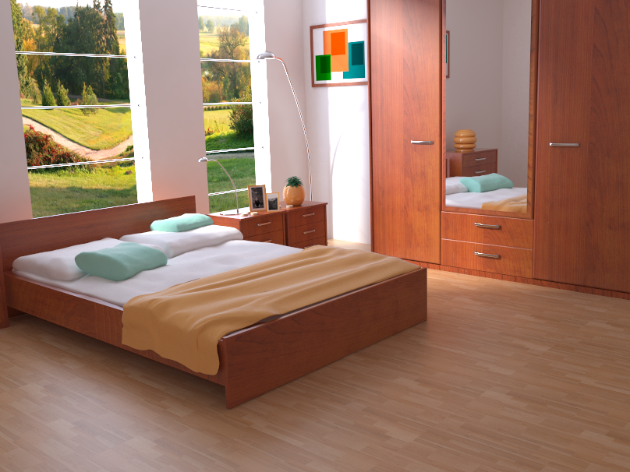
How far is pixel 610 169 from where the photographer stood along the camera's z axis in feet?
13.1

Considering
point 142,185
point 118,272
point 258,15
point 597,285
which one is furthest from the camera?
point 258,15

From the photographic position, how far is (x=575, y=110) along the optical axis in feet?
13.3

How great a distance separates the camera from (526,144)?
4294mm

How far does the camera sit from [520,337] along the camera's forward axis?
3.46 metres

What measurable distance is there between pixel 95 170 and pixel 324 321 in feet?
14.7

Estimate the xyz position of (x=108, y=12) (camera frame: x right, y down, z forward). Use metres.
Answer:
(-2.01, -2.18, 6.76)

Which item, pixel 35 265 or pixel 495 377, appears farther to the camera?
pixel 35 265

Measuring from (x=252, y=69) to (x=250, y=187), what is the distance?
133cm

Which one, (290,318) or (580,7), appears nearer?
(290,318)

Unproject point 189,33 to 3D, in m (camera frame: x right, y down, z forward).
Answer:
(-0.92, -1.50, 5.11)

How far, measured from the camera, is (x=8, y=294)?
3966mm

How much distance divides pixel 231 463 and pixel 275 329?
2.23 ft

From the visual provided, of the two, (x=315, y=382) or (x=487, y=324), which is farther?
(x=487, y=324)

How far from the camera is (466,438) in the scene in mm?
2456

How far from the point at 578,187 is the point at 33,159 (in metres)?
4.84

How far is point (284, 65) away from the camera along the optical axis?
5.47 metres

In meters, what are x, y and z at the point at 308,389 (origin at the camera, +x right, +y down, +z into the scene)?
(-0.03, 0.65, 2.92)

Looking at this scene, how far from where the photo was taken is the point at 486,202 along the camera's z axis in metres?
4.55

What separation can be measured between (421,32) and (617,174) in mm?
1626

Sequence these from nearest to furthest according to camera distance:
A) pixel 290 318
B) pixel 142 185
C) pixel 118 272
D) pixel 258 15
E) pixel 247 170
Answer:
pixel 290 318 → pixel 118 272 → pixel 142 185 → pixel 258 15 → pixel 247 170

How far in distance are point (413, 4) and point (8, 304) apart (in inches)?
126

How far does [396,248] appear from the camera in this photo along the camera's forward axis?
5.12 m
